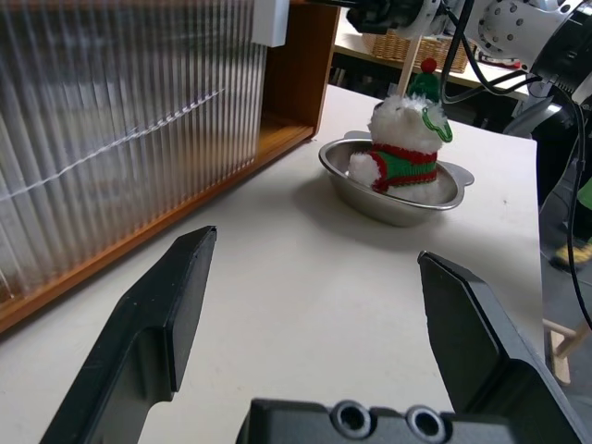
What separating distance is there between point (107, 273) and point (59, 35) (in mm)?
154

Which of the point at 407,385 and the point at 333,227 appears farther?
the point at 333,227

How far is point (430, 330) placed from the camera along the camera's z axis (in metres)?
0.102

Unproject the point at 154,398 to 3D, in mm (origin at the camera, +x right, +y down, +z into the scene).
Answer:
(-30, 37, 76)

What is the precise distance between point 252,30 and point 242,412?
10.82 inches

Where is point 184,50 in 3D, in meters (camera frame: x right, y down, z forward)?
(-0.073, -0.114, 0.237)

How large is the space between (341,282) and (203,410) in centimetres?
13.6

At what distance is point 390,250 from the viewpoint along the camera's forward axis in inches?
12.89

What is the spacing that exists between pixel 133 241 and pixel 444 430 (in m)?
0.250

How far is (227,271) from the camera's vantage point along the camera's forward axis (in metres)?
0.279

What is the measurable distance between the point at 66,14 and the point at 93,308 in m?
0.169

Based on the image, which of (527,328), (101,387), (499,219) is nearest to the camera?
(101,387)

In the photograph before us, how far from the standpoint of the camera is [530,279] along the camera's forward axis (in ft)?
1.056

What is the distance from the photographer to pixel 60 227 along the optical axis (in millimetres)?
214

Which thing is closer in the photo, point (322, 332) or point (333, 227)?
point (322, 332)

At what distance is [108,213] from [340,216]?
0.676 feet

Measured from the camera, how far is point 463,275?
8.9cm

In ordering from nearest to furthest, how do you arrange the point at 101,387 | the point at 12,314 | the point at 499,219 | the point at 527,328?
the point at 101,387 → the point at 12,314 → the point at 527,328 → the point at 499,219

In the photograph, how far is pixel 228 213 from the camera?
1.109 feet

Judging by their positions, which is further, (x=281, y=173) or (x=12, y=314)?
(x=281, y=173)

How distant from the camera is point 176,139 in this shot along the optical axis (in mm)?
265

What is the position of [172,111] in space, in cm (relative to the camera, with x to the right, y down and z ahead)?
(-8.5, -7.8, 25.1)

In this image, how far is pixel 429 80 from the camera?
0.339 m
